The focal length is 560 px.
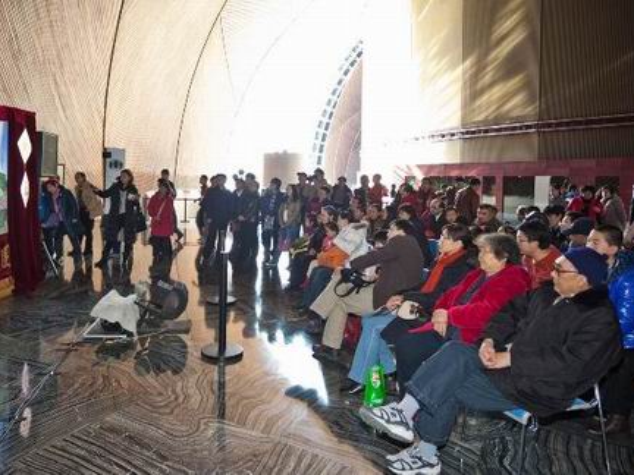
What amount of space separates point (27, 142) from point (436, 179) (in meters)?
11.7

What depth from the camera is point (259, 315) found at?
634 cm

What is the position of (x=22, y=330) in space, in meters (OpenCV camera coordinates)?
(-2.95, 0.94, 5.42)

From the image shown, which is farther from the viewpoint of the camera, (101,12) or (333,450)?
(101,12)

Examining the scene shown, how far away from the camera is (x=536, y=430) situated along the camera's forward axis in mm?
3325

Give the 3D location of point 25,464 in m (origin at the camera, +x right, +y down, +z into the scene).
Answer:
(-1.57, 1.22, 2.91)

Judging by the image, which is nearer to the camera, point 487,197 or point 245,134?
point 487,197

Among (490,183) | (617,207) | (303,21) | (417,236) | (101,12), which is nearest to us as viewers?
(417,236)

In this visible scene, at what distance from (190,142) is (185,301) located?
54.0 ft

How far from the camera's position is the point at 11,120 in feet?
21.5

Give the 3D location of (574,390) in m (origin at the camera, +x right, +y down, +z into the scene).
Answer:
(1.22, 0.73, 2.77)

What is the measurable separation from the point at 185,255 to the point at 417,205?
4.64 meters

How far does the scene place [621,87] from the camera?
11.6 meters

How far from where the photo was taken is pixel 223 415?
3.61m

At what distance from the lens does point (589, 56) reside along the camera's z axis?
39.4ft

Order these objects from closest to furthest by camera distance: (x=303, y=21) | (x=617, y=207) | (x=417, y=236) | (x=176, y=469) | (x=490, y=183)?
(x=176, y=469) < (x=417, y=236) < (x=617, y=207) < (x=490, y=183) < (x=303, y=21)

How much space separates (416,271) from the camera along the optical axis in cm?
449

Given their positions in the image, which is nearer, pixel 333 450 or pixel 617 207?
pixel 333 450

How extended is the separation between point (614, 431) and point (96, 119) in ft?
37.6

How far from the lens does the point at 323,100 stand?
129 ft

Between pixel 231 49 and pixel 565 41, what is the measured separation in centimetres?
1450

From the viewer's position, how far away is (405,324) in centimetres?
388

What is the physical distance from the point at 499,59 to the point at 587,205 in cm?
614
